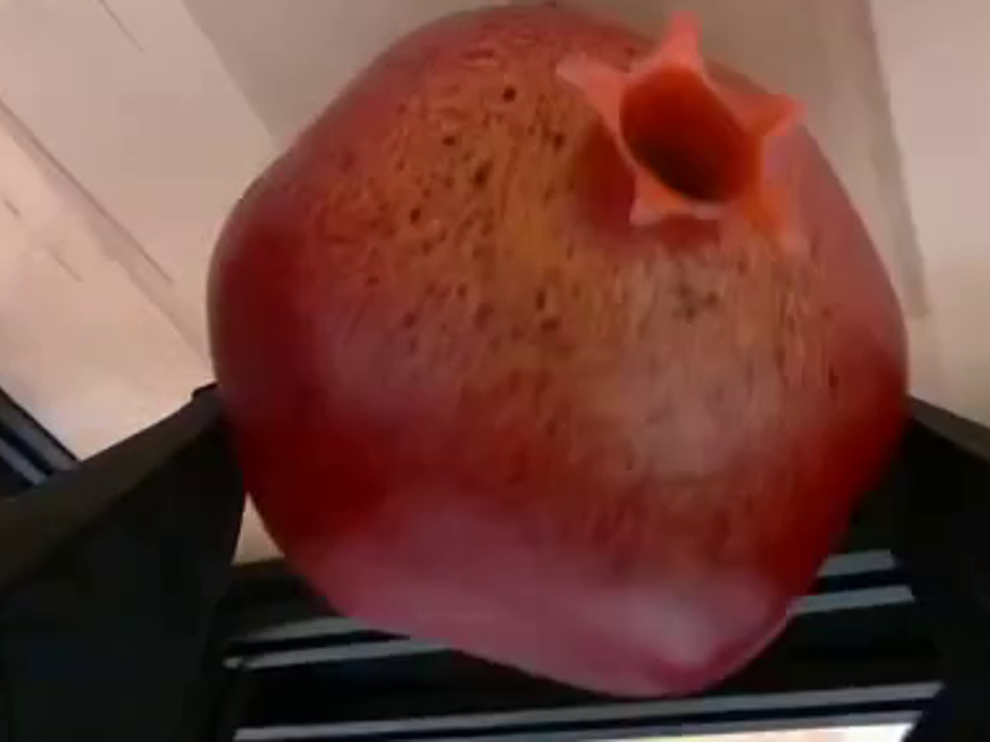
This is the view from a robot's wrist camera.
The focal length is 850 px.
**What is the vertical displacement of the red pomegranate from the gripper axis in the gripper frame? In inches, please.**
up: 1

